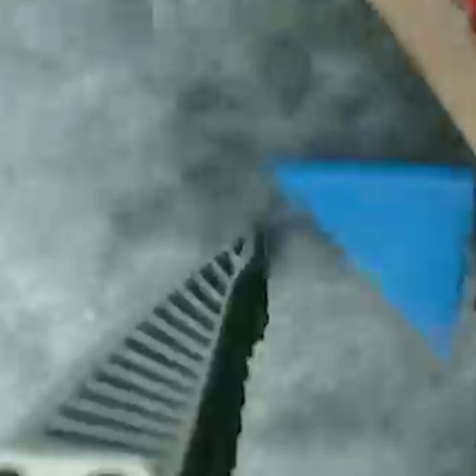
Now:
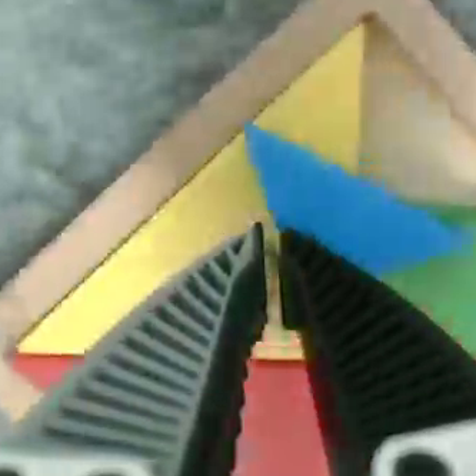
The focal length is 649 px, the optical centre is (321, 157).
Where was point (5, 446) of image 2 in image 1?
on the gripper
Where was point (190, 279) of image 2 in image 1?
on the gripper
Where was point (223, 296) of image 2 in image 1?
on the gripper
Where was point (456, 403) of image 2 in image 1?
on the gripper
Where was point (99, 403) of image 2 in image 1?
on the gripper
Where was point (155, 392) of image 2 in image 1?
on the gripper
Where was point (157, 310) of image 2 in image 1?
on the gripper
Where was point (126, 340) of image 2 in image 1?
on the gripper
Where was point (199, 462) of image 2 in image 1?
on the gripper
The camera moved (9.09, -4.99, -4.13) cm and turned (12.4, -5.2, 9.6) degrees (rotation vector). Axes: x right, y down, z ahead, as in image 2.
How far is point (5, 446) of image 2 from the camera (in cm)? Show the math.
Same point in image 1: it moves with the camera, so can't triangulate
Depth ≈ 7.4 cm
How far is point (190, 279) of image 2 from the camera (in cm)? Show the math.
Same point in image 1: it moves with the camera, so can't triangulate
Depth ≈ 10.6 cm
